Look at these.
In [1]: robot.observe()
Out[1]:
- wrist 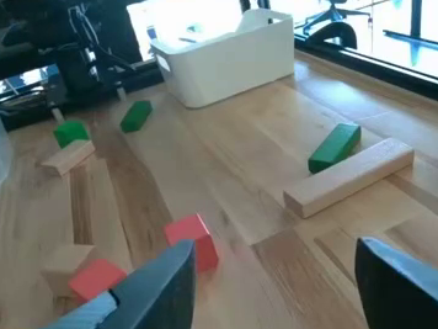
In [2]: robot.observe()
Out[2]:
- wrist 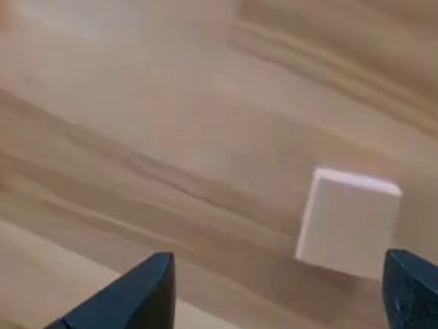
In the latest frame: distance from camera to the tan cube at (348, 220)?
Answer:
Somewhere near 17.4 centimetres.
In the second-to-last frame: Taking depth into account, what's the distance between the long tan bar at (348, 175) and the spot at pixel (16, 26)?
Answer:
56.0 centimetres
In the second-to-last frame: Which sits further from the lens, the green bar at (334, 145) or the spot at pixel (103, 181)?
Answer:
That's the spot at pixel (103, 181).
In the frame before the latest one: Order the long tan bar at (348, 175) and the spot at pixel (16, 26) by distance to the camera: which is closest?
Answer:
It looks like the long tan bar at (348, 175) is nearer.
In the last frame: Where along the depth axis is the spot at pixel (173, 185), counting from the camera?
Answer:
About 21.8 centimetres from the camera.
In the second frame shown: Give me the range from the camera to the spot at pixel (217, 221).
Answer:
Maybe 21.5 centimetres.
